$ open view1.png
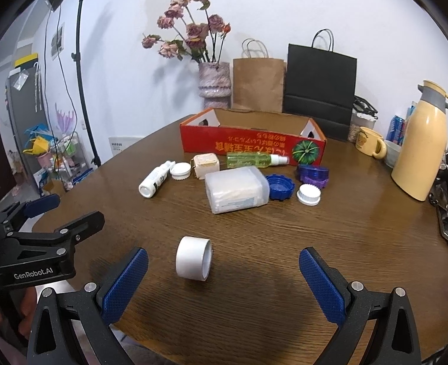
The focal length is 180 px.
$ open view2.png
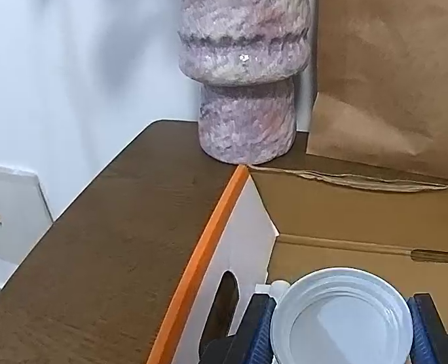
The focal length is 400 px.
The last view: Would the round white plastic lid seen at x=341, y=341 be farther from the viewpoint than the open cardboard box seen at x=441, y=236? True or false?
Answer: False
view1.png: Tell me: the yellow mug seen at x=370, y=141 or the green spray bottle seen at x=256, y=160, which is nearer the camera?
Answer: The green spray bottle
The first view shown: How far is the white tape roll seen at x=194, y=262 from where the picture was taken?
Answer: 0.151 metres
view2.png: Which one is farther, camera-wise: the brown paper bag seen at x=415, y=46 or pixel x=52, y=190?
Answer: Pixel x=52, y=190
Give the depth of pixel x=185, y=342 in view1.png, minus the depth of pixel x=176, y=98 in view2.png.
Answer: -0.425 metres
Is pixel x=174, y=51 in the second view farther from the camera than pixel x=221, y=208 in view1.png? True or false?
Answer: True
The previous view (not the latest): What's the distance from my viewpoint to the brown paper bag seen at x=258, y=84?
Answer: 0.613 metres
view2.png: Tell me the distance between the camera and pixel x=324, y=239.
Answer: 0.308 metres
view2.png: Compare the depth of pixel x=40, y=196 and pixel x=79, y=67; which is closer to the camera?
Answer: Pixel x=79, y=67
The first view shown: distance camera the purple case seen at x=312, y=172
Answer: 0.297 metres
